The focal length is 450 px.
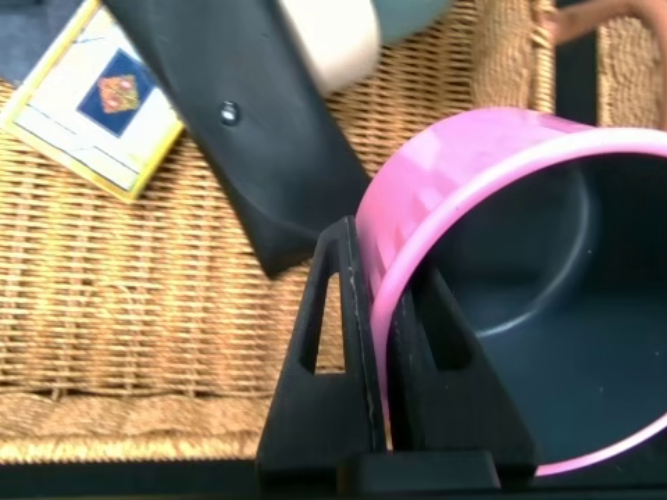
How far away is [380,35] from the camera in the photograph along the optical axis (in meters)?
0.23

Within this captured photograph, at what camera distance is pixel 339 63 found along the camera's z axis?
214 mm

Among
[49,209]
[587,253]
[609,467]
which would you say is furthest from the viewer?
[609,467]

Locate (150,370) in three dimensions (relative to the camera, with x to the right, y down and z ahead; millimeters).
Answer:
(-92, 60, 223)

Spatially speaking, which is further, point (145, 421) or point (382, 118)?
point (382, 118)

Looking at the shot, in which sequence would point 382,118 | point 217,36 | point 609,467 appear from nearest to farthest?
point 217,36, point 382,118, point 609,467

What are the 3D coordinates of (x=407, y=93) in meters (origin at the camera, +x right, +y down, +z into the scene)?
(0.045, -0.095, 0.274)

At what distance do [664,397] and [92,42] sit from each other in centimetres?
23.7

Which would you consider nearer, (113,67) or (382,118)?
(113,67)

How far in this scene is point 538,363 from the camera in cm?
11.3

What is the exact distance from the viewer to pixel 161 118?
212mm

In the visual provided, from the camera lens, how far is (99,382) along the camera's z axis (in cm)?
21.7

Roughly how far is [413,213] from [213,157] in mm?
146

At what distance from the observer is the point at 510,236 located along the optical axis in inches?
4.67

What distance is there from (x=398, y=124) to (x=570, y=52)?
0.468 feet

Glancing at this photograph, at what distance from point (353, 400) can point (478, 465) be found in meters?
0.02

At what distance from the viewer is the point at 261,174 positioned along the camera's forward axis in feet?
0.65

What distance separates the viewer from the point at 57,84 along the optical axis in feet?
0.64

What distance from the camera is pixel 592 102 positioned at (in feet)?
1.01

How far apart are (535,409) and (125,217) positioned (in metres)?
0.20

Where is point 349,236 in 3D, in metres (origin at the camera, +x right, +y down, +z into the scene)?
(0.003, -0.003, 0.089)

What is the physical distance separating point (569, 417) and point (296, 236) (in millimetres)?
137

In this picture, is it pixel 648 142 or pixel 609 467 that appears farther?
pixel 609 467
